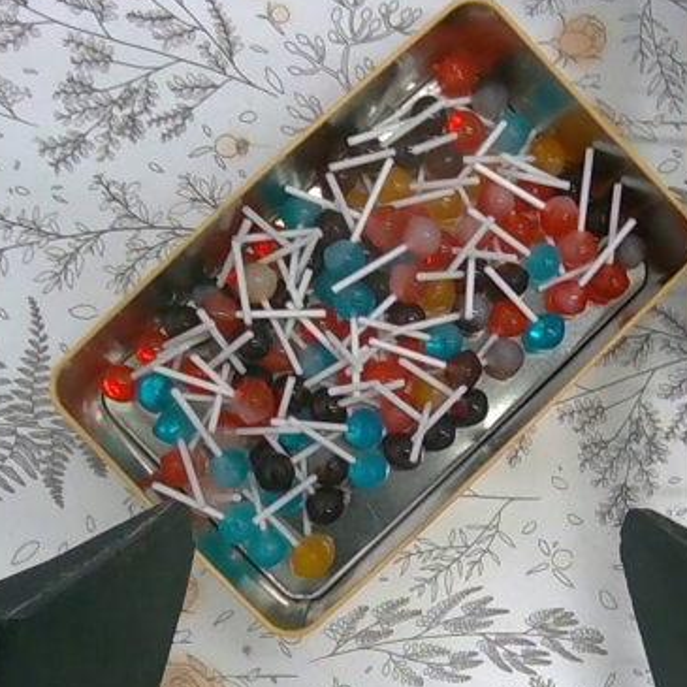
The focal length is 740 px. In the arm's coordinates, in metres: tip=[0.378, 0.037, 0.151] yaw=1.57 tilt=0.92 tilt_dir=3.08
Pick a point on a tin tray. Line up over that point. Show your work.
Tin tray: pixel (383, 520)
Spot straight below the gripper: (381, 496)
Error right in the picture ≈ 0.001 m
Error up in the picture ≈ -0.009 m
Picture right, in the arm's axes = (cos(yaw), sin(yaw)) = (cos(1.57), sin(1.57)) = (0.001, 1.000)
Picture up, in the arm's axes = (-sin(yaw), cos(yaw)) = (-1.000, 0.001)
Move = error right × picture right + error up × picture up = 0.001 × (0.001, 1.000) + (-0.009) × (-1.000, 0.001) = (0.009, 0.001) m
Goal = tip + move = (0.378, 0.037) + (0.009, 0.001) = (0.387, 0.038) m
Distance to move = √(0.009² + 0.001²) = 0.009 m
Lined up before the move (within 0.02 m)? 0.009 < 0.02, so yes
